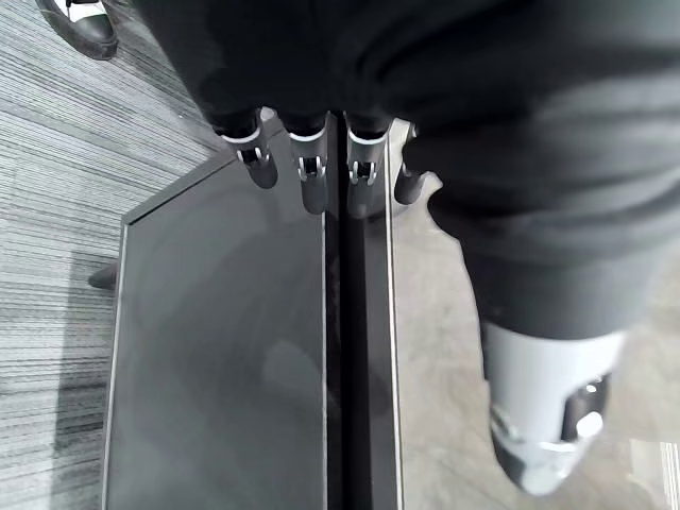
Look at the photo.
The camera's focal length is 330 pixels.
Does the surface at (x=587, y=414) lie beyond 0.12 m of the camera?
No
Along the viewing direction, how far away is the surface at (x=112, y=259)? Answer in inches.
About 23.0 in
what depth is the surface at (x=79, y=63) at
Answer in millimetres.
About 585 mm
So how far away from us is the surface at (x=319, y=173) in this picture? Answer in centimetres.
About 14.8 cm
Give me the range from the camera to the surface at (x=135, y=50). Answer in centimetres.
About 66.3 cm
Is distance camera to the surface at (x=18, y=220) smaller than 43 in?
Yes
